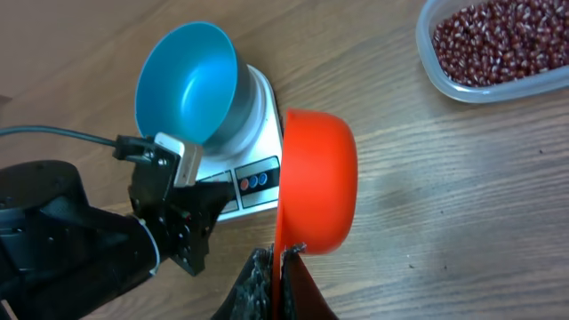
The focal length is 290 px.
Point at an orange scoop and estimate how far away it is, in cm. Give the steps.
Location: (316, 179)
Edge pixels: (277, 213), (352, 219)
Apparent size = √((352 − 277)² + (219 − 213)²) = 75 px
True size ≈ 2.7 cm
Depth = focal length × true size / apparent size = 290 × 2.7 / 75 = 10.4 cm
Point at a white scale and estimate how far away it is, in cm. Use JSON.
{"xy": [264, 107], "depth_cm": 37.8}
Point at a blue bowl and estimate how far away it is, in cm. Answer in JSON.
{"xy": [188, 84], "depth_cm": 41.9}
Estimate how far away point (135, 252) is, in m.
0.239
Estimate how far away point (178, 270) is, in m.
0.437
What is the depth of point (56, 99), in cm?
68.6
